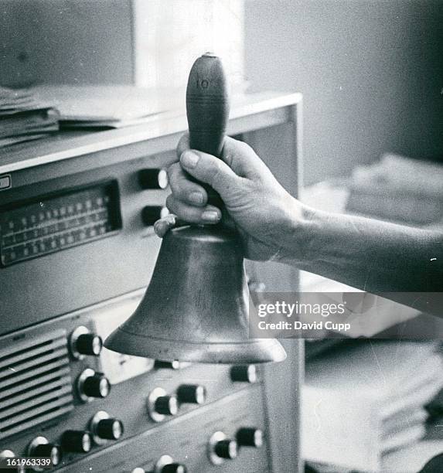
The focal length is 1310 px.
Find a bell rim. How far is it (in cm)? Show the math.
Pixel: (197, 349)
Opposite edges: (104, 343), (285, 354)
Size in pixels = √((285 − 104)² + (354 − 343)²) = 181 px
Real size ≈ 16.4 cm
Distance = focal length × real size / size in pixels = 1310 × 16.4 / 181 = 118.7 cm
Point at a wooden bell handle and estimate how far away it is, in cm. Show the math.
Pixel: (208, 110)
Opposite edges: (206, 52), (212, 204)
Size in pixels = √((212 − 206)² + (204 − 52)²) = 152 px
Real size ≈ 13.6 cm
Distance = focal length × real size / size in pixels = 1310 × 13.6 / 152 = 117.2 cm
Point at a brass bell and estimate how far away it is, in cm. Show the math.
Pixel: (197, 267)
Opposite edges: (192, 360), (211, 54)
Size in pixels = √((211 − 192)² + (360 − 54)²) = 307 px
Real size ≈ 28.5 cm
Distance = focal length × real size / size in pixels = 1310 × 28.5 / 307 = 121.6 cm
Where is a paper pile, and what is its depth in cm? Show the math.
Pixel: (110, 105)
Opposite edges: (34, 93), (184, 105)
Size in pixels = √((184 − 34)² + (105 − 93)²) = 150 px
Real size ≈ 18.4 cm
Distance = focal length × real size / size in pixels = 1310 × 18.4 / 150 = 160.7 cm
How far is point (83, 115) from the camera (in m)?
1.521
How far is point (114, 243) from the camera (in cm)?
154.0
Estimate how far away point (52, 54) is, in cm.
177.6
